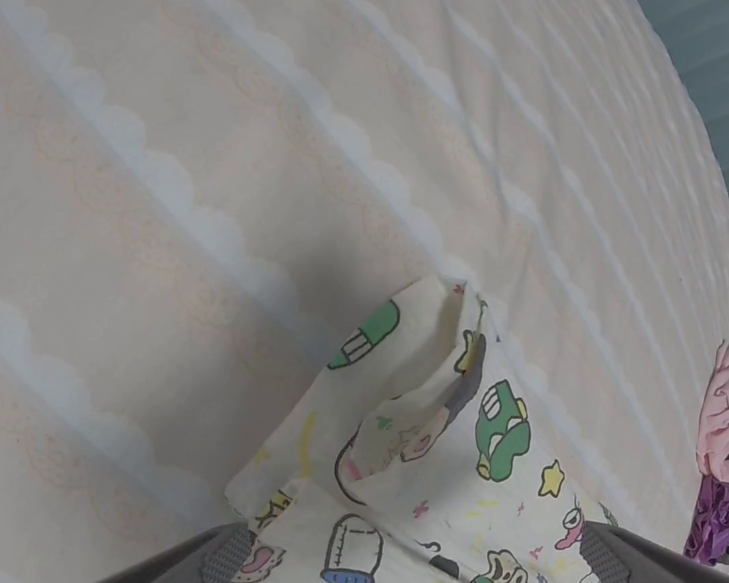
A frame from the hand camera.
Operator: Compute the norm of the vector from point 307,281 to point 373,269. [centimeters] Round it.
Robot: Straight line: 3 cm.
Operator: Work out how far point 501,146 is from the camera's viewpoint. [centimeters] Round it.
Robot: Estimated at 21 cm.
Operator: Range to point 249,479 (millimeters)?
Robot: I'd say 117 mm.
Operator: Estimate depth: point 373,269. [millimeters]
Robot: Roughly 157 mm.
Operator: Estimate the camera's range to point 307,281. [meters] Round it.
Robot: Somewhere near 0.14 m.
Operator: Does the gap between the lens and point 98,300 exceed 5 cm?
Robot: yes
